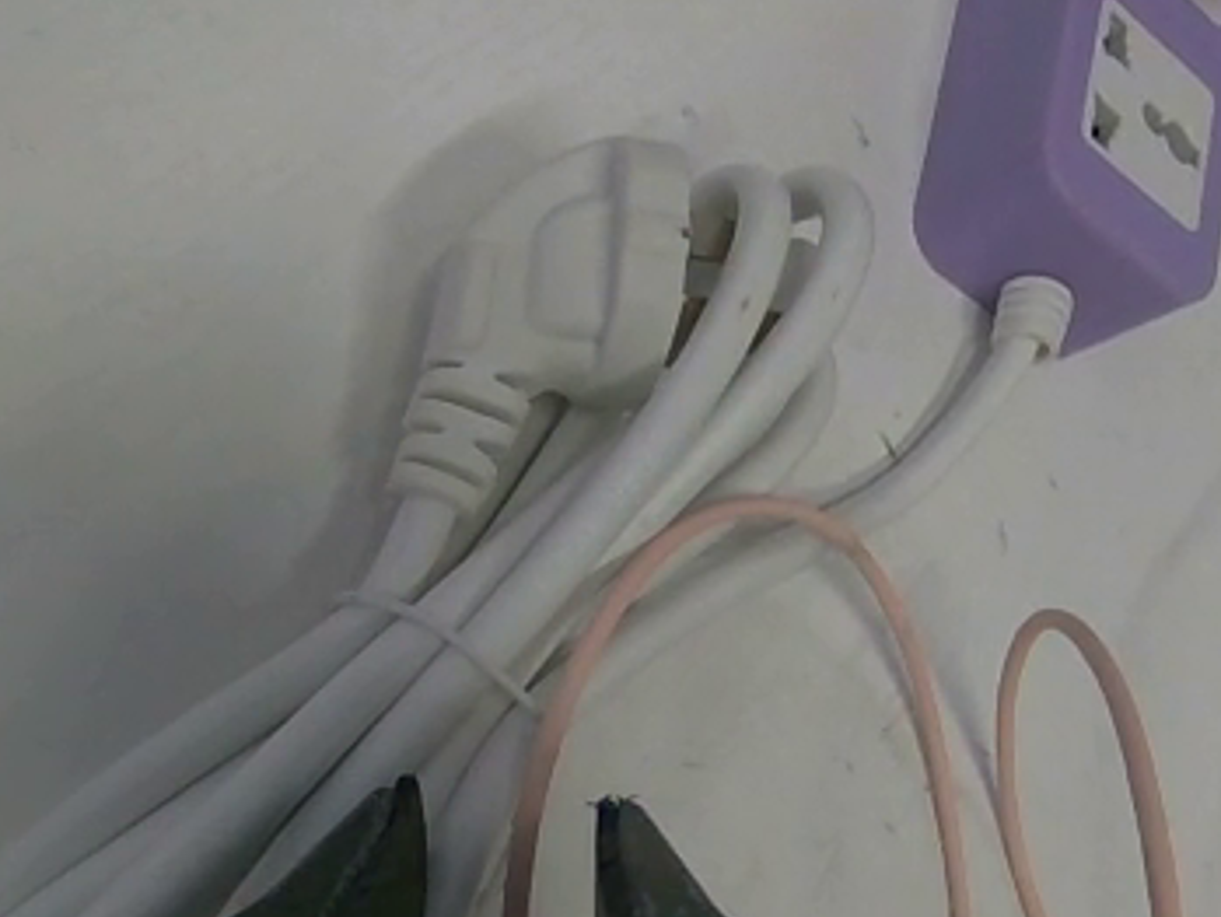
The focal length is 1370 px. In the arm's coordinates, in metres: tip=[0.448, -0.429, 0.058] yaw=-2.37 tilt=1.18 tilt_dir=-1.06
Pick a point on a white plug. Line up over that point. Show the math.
White plug: pixel (561, 288)
Spot straight below the gripper: (367, 849)
Offset right in the picture ≈ 0.008 m
Offset up in the picture ≈ 0.068 m
Picture right, in the arm's axes = (cos(yaw), sin(yaw)) = (cos(-2.37), sin(-2.37)) = (-0.717, -0.697)
Picture up, in the arm's axes = (-sin(yaw), cos(yaw)) = (0.697, -0.717)
Move = offset right * picture right + offset up * picture up = 0.008 * (-0.717, -0.697) + 0.068 * (0.697, -0.717) = (0.042, -0.054) m
Target = tip + move = (0.448, -0.429) + (0.042, -0.054) = (0.490, -0.483) m
Distance to move = sqrt(0.042^2 + (-0.054)^2) = 0.068 m
Lined up already (within 0.02 m)? 0.068 >= 0.02, so no
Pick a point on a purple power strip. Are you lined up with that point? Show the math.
Purple power strip: pixel (1023, 197)
Spot straight below the gripper: (367, 849)
Offset right in the picture ≈ 0.104 m
Offset up in the picture ≈ 0.116 m
Picture right, in the arm's axes = (cos(yaw), sin(yaw)) = (cos(-2.37), sin(-2.37)) = (-0.717, -0.697)
Picture up, in the arm's axes = (-sin(yaw), cos(yaw)) = (0.697, -0.717)
Move = offset right * picture right + offset up * picture up = 0.104 * (-0.717, -0.697) + 0.116 * (0.697, -0.717) = (0.006, -0.156) m
Target = tip + move = (0.448, -0.429) + (0.006, -0.156) = (0.454, -0.585) m
Distance to move = sqrt(0.006^2 + (-0.156)^2) = 0.156 m
Lined up (within 0.02 m)? 0.156 >= 0.02, so no
